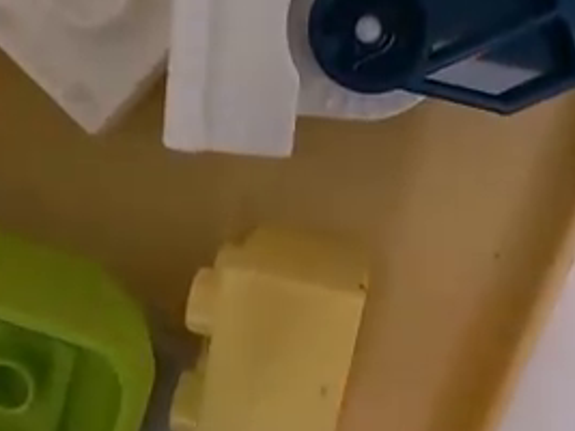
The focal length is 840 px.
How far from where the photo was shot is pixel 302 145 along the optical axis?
0.461 ft

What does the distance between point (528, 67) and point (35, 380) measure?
0.09 meters

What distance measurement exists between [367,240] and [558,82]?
0.05 m

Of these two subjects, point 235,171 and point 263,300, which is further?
point 235,171

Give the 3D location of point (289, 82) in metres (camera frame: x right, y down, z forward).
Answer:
(0.000, -0.015, 0.100)

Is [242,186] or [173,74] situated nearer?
[173,74]

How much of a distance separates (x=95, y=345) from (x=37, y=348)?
32mm

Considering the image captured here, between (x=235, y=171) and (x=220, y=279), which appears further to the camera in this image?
(x=235, y=171)

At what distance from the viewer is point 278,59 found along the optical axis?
0.10 m

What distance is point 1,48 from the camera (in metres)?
0.14

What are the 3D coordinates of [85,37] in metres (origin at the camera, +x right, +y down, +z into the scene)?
(-0.029, -0.026, 0.128)

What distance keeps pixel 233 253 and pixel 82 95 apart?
0.111ft

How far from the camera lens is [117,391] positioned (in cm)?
11.7

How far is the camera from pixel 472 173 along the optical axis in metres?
0.14

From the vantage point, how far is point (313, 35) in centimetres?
10.3

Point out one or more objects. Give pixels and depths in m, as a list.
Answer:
- light-yellow curved block (276, 388): 0.115 m

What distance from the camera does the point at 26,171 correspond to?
148mm

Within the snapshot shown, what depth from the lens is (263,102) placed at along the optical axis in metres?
0.10
